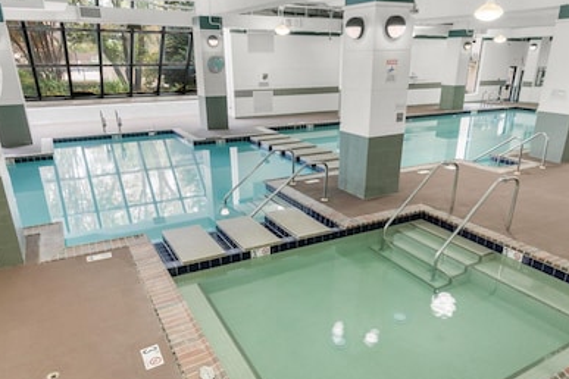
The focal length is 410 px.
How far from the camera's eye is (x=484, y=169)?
25.3 feet

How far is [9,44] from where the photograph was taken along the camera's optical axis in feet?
32.2

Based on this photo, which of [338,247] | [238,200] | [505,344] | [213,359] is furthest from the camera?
[238,200]

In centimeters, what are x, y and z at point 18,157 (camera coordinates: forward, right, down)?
(927, -574, -65)

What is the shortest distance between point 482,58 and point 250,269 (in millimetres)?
18286

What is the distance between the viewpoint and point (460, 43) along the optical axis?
15.6 meters

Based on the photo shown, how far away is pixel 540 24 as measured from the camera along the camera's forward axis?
46.5 ft

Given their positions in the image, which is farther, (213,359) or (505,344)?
(505,344)

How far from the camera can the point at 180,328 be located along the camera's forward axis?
10.1 feet

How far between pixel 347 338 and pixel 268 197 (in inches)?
122

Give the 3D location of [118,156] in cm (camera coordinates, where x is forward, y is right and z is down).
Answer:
(997, -388, -74)

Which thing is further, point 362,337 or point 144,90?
point 144,90

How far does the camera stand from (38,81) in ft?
45.8

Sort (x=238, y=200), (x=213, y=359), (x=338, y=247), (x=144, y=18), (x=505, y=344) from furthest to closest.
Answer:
(x=144, y=18), (x=238, y=200), (x=338, y=247), (x=505, y=344), (x=213, y=359)

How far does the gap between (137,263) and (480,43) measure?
62.6ft

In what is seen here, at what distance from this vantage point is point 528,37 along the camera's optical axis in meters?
17.4

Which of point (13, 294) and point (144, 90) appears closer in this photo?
point (13, 294)

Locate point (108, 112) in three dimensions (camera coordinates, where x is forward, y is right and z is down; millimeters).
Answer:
(14140, -5792, -2490)

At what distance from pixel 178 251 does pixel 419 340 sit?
8.83 ft

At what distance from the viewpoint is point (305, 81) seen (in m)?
15.0

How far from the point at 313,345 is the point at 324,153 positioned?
646cm

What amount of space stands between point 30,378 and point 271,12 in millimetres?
12807

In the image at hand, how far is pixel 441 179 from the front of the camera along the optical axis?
711 centimetres
